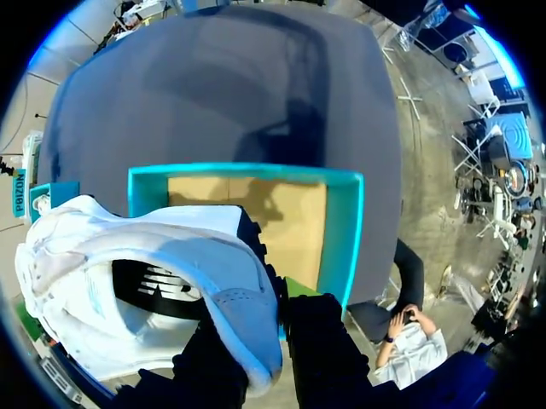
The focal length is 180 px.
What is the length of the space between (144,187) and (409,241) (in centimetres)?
185.1

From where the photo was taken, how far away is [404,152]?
119.4cm

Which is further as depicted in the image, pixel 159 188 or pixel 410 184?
pixel 410 184

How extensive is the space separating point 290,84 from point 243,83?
0.111 metres

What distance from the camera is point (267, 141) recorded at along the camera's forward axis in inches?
14.47

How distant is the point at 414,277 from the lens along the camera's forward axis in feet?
2.638

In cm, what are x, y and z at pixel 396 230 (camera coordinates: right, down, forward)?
(34.8, 6.1, 41.5)

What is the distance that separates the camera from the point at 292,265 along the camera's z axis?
1.298ft

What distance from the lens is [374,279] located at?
427mm

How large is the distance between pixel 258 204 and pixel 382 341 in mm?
1146

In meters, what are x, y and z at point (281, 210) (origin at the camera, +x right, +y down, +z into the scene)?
(0.022, 0.005, 0.384)

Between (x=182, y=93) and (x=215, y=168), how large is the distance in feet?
0.954

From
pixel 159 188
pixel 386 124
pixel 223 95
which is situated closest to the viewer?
pixel 159 188

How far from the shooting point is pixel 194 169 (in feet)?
0.752

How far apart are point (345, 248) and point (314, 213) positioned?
0.389ft

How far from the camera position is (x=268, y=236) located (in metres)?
0.387

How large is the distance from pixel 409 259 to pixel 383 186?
2.829 ft

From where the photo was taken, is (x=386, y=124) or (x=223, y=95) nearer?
(x=223, y=95)

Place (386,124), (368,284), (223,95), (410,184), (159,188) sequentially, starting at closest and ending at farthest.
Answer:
(159,188), (223,95), (386,124), (368,284), (410,184)

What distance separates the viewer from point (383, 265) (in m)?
0.424

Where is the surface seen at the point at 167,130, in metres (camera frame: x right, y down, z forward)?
(-0.246, -0.185, 0.347)

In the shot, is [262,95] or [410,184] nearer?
[262,95]

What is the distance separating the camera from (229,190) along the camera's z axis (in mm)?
372
